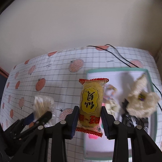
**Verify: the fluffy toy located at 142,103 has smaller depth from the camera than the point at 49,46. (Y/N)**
Y

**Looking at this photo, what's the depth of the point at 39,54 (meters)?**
I'd estimate 0.520 meters.

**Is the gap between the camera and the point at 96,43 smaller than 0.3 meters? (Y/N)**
N

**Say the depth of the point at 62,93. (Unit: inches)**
Estimated at 11.3 inches.

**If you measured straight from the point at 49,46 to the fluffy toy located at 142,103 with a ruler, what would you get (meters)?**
Close to 0.556 meters.

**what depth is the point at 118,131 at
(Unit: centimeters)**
Roughly 5.5 centimeters from the viewpoint.

